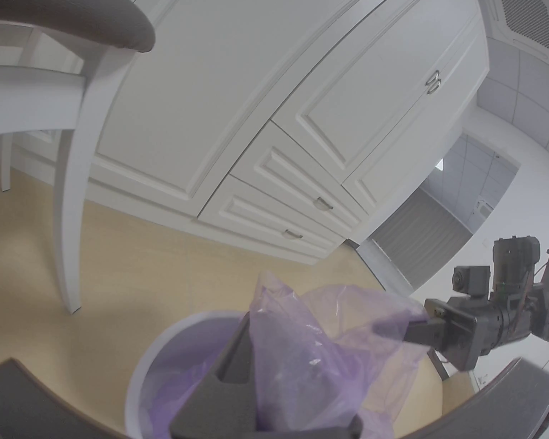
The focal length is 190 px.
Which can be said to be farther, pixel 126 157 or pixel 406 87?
pixel 406 87

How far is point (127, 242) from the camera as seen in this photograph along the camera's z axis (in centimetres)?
40.0

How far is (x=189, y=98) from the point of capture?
1.084 feet

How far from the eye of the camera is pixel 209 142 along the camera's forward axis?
416mm

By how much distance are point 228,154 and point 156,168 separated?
0.188 meters

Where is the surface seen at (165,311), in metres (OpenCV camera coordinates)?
(-0.247, 0.212, 0.354)

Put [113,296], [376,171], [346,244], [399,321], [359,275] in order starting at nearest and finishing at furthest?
[399,321], [113,296], [376,171], [359,275], [346,244]

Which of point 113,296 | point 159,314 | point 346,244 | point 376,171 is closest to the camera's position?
point 113,296

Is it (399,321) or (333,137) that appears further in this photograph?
(333,137)

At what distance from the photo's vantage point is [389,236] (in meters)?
5.439

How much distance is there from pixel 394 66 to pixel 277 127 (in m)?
0.451

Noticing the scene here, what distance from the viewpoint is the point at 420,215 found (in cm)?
502.0

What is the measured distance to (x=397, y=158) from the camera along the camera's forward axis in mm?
722

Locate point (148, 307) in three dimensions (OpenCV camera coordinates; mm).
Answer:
(-276, 195, 333)

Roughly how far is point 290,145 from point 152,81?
377 mm

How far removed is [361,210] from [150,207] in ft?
2.937

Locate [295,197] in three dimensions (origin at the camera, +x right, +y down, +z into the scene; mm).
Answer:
(73, -76, 646)

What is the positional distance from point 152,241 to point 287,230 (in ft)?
1.621

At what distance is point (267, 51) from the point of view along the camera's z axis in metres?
0.316

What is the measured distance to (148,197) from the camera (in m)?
0.440

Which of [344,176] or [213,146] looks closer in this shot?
[213,146]

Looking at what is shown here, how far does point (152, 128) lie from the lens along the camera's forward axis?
1.111 feet

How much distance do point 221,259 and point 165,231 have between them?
211 mm
